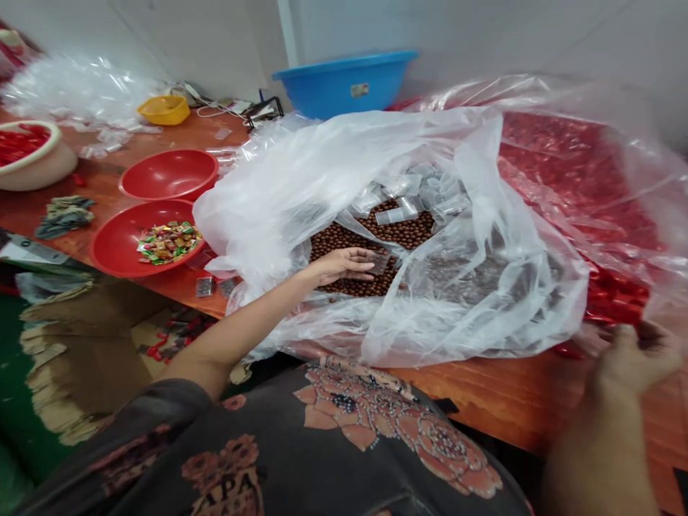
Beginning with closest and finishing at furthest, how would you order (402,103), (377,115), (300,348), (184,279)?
(377,115), (300,348), (184,279), (402,103)

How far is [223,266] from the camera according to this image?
374 mm

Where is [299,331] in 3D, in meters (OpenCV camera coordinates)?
(-0.076, 0.162, 0.367)

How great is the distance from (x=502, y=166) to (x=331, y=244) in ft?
1.305

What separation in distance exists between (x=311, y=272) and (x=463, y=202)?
0.338 meters

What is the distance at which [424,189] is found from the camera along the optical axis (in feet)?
1.503

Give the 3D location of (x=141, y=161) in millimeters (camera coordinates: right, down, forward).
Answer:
(-529, -331, 538)

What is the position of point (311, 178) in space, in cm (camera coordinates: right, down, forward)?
(-5.0, -15.8, 33.4)

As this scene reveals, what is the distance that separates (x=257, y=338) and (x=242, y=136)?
845 mm

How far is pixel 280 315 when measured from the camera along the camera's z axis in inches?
13.72

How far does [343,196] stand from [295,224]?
0.106 meters

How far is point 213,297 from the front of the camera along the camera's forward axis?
0.452 meters

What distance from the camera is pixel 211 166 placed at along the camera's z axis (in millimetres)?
592

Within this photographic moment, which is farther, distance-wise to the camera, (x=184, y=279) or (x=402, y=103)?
(x=402, y=103)

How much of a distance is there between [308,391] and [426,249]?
0.322 m

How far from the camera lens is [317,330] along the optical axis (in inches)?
14.43

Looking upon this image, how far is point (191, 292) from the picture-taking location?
0.456m

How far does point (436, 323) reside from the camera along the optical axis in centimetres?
36.0

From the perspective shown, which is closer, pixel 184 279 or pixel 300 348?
pixel 300 348

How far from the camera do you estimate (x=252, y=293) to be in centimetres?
38.5

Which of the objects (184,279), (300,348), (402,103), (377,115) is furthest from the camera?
(402,103)

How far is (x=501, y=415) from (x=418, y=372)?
0.136 meters
